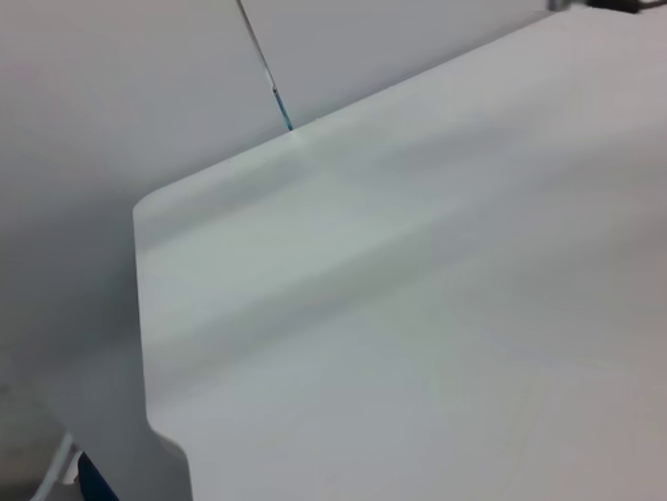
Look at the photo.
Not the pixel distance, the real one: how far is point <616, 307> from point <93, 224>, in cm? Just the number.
58.5
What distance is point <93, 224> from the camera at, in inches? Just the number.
34.5
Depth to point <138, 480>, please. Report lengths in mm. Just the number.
1058
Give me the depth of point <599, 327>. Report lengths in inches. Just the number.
18.5
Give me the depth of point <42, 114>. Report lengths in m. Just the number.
0.809
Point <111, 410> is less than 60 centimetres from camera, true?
nope
